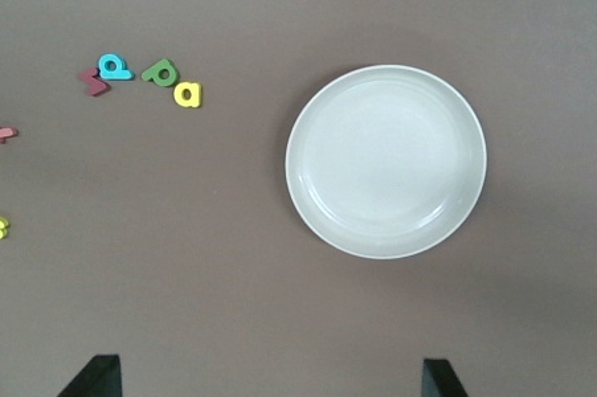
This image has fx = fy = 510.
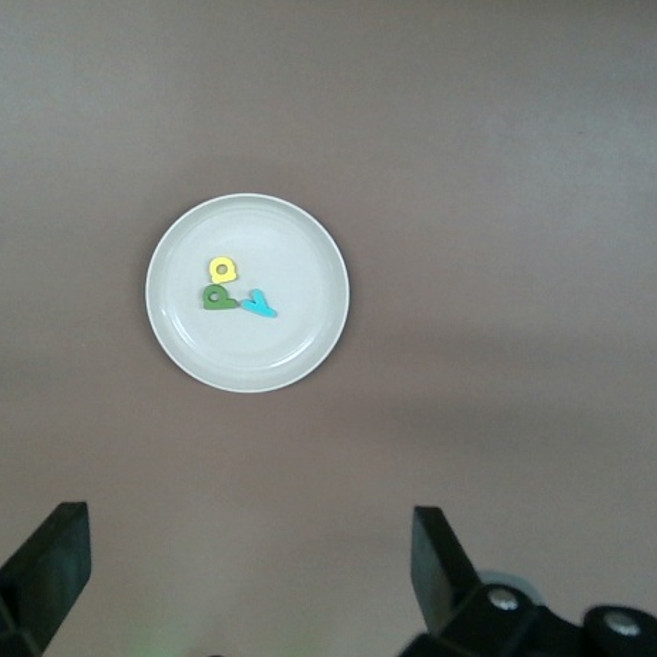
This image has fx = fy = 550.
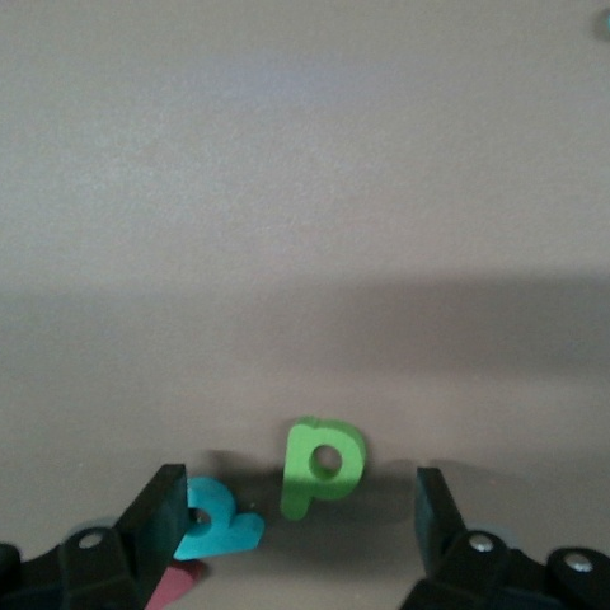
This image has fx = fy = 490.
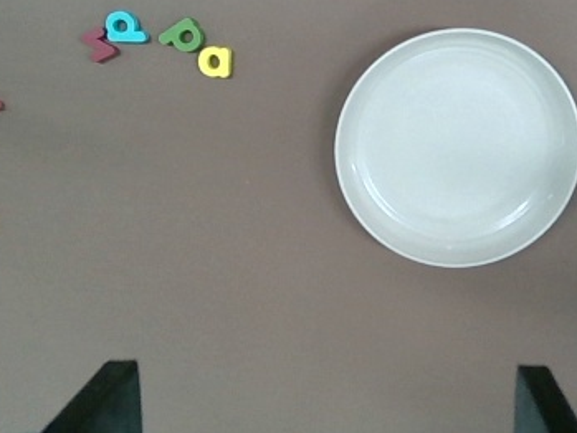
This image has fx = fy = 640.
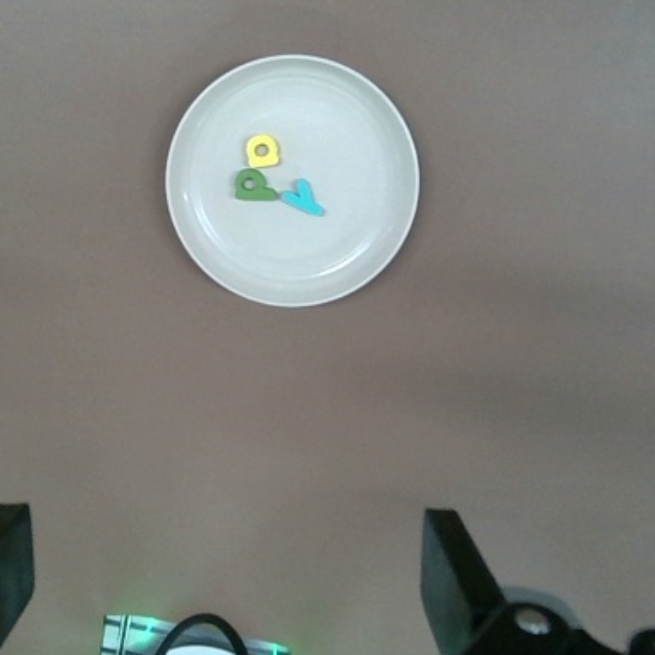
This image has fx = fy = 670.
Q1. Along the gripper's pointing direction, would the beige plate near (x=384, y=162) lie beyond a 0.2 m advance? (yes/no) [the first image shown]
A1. Yes.

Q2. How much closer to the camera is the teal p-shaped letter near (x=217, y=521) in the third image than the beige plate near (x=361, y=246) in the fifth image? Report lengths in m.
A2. 0.390

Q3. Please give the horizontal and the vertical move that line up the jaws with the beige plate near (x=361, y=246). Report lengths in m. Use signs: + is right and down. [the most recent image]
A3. (0.084, -0.043)

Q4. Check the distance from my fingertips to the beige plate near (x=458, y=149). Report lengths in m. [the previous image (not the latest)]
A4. 0.383

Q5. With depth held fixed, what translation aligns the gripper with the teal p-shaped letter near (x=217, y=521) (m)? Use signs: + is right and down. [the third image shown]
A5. (-0.028, 0.010)

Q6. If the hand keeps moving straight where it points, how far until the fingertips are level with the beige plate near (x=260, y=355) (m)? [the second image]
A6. 0.409

